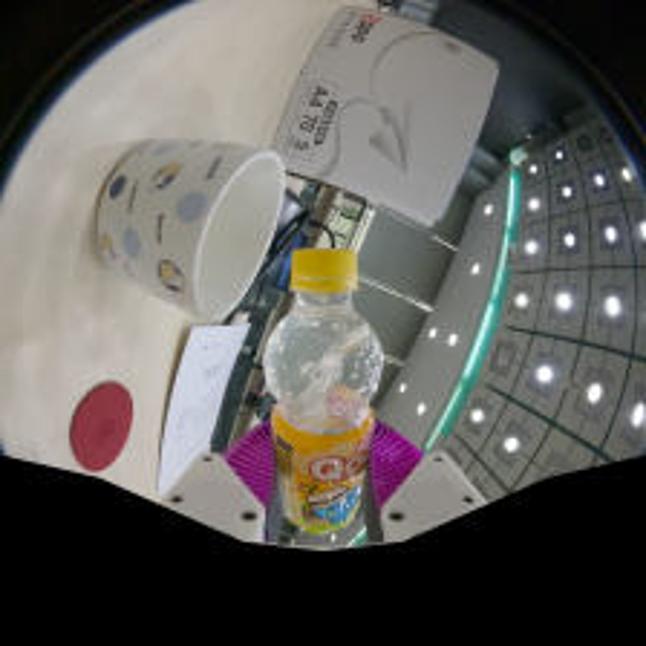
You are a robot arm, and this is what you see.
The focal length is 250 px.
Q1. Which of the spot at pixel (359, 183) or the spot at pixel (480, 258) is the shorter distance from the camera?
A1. The spot at pixel (359, 183), by the look of it.

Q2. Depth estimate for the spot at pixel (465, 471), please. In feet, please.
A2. Looks like 6.9 ft.

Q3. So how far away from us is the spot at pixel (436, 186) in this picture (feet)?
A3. The depth is 0.8 ft.

